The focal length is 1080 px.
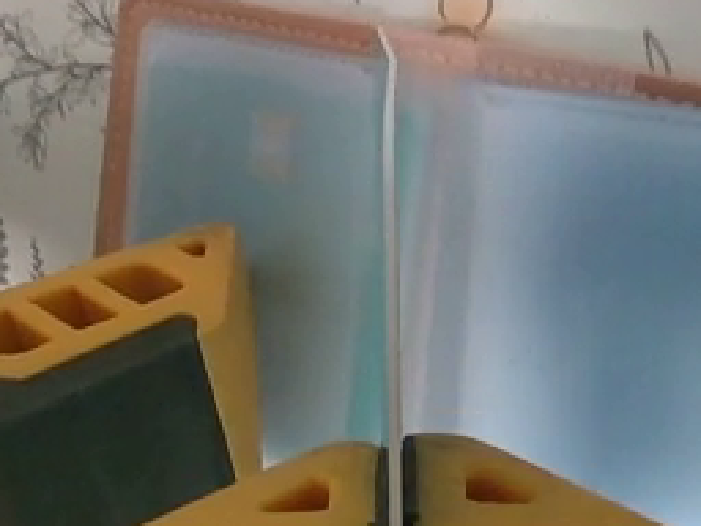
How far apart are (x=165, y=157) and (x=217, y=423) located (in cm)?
6.5

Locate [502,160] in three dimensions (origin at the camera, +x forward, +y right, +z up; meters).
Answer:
(0.157, 0.022, 0.015)

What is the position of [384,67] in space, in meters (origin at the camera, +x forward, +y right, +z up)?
(0.167, 0.005, 0.031)

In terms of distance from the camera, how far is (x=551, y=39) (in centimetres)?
15.2

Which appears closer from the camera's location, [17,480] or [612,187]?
[17,480]

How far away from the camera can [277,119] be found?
17.8 centimetres

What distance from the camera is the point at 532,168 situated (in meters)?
0.155

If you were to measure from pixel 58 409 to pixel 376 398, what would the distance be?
0.203 ft

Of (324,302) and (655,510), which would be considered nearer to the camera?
(655,510)

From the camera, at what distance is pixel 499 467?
86 mm

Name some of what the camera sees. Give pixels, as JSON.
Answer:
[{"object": "thin leaf", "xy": [390, 245]}]

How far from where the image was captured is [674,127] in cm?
14.2

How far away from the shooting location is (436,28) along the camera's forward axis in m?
0.163

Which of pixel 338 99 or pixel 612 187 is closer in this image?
pixel 612 187

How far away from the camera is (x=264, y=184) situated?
0.601ft

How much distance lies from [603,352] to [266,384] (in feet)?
0.207

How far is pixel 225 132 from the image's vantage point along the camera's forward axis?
187mm
